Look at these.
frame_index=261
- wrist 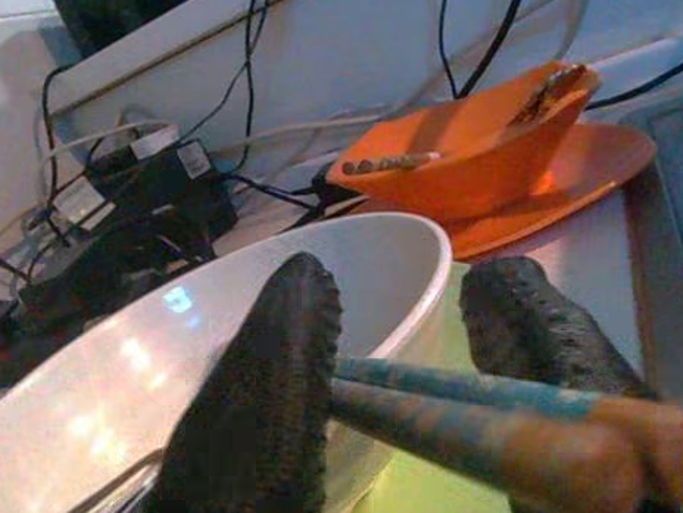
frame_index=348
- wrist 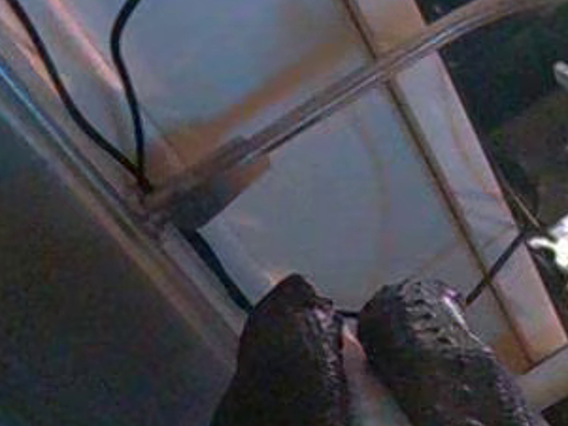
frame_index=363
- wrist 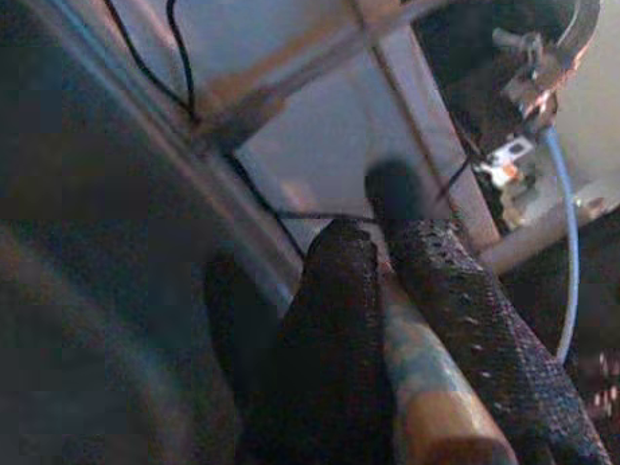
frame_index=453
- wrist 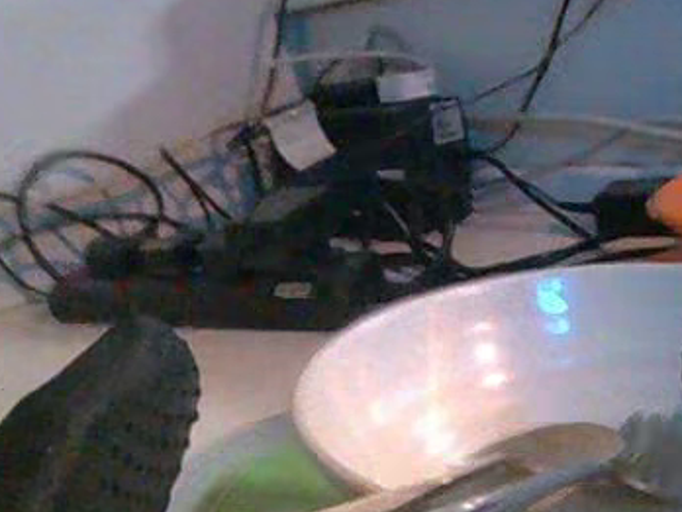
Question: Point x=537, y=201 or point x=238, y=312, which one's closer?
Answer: point x=238, y=312

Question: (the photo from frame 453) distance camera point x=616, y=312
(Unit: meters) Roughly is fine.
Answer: 0.26 m

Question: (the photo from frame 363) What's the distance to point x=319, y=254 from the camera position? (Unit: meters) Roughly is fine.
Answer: 0.08 m

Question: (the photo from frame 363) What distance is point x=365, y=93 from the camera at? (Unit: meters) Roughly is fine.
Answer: 0.55 m

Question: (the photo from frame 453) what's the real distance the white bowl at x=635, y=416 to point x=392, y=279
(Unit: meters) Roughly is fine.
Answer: 0.28 m

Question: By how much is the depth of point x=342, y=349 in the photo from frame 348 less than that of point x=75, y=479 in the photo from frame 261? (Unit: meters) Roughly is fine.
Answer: 0.12 m

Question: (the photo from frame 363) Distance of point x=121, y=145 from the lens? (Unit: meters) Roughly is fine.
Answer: 0.43 m

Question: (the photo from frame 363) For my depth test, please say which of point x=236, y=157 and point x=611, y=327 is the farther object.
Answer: point x=236, y=157

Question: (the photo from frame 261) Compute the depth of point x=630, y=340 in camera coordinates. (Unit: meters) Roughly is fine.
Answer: 0.21 m

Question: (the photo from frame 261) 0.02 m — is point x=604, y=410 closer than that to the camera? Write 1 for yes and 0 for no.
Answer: 0

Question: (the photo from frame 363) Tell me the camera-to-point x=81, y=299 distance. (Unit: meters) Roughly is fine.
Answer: 0.49 m

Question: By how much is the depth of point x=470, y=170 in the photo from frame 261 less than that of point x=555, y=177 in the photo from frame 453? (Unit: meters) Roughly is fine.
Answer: 0.30 m

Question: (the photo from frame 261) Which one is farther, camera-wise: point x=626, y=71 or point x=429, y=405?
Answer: point x=626, y=71

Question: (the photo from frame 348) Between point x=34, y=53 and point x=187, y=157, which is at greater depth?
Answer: point x=187, y=157

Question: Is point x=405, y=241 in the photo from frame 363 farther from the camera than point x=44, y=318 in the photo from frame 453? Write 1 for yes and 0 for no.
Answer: 0

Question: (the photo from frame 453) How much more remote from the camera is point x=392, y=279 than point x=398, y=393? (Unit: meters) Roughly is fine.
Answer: 0.26 m

